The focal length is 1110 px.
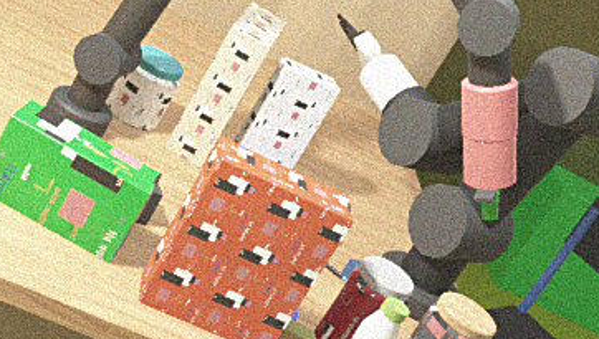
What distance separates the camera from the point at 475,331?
1.31 m

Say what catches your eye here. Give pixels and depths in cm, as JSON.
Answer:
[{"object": "box", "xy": [68, 181], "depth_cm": 122.6}]

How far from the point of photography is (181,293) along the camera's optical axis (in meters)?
1.22

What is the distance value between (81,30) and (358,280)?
746 mm

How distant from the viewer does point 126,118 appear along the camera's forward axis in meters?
1.58

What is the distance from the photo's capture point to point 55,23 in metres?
1.77

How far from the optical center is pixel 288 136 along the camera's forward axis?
1.62 metres

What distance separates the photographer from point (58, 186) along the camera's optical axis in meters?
1.23

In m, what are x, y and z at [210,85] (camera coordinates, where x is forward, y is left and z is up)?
(1.548, 0.123, 0.118)

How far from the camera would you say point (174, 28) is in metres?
2.05

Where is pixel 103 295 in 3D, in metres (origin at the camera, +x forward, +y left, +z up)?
(1.198, 0.211, -0.135)

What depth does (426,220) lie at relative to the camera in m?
1.52
